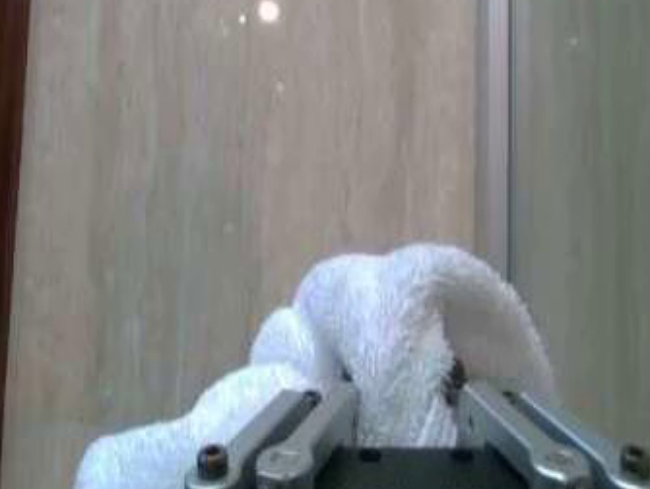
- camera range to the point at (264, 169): 78.7 cm
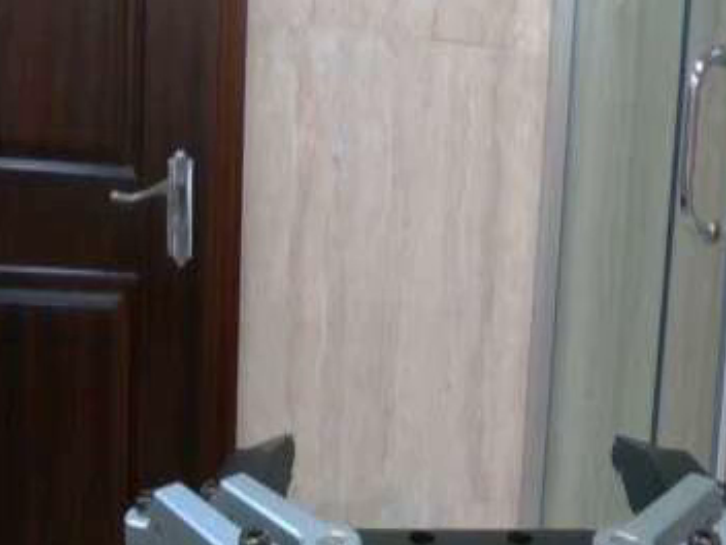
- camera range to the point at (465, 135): 116.0 cm
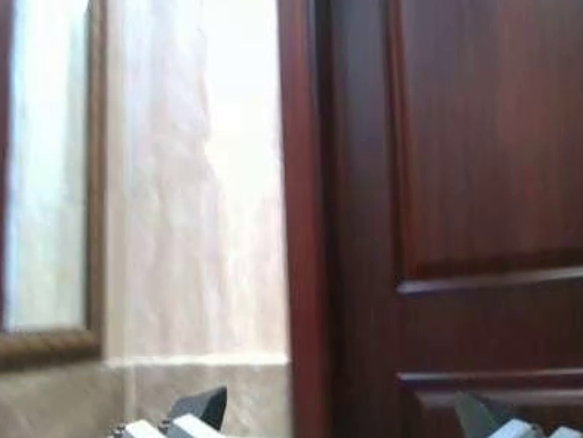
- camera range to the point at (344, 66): 108.4 cm
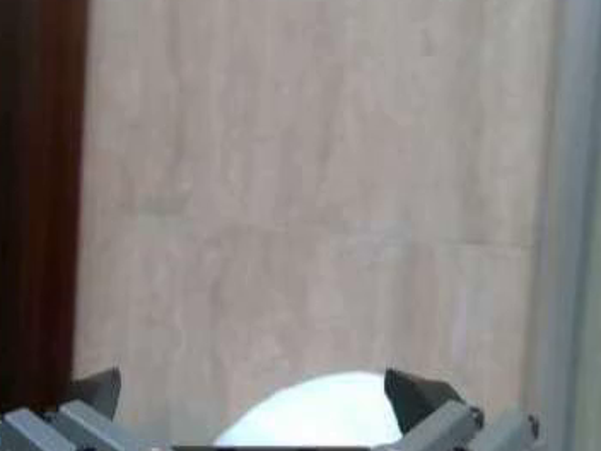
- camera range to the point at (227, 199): 58.8 cm
